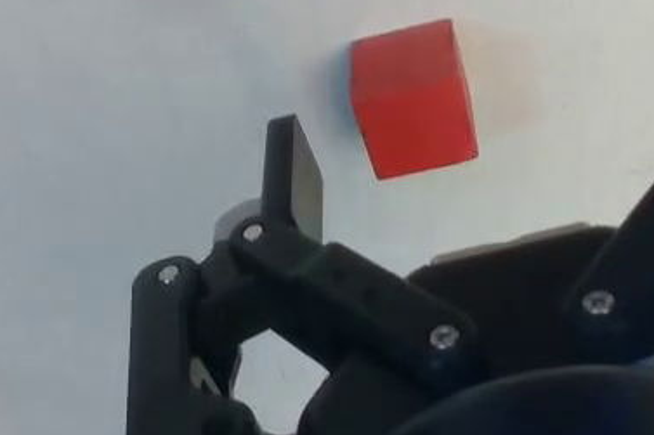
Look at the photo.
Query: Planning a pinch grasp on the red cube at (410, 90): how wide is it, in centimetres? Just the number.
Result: 5.2
